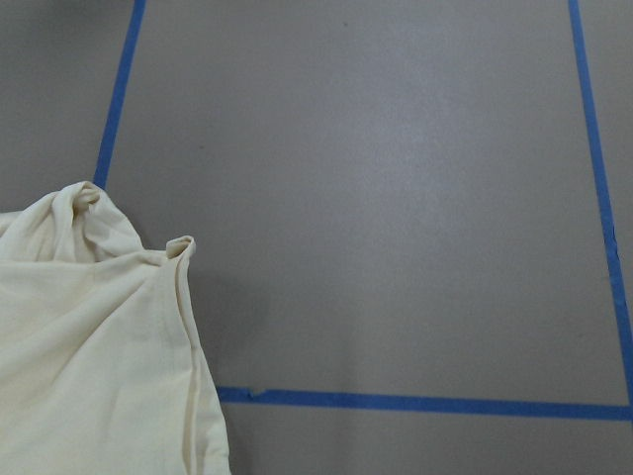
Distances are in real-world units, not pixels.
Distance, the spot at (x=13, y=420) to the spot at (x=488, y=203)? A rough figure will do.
about 36 cm

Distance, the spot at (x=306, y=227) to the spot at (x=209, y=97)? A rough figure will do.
about 14 cm

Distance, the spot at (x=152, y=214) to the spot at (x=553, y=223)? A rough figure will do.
about 31 cm

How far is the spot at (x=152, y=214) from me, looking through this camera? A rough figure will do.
about 35 cm

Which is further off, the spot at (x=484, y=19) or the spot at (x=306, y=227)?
the spot at (x=484, y=19)

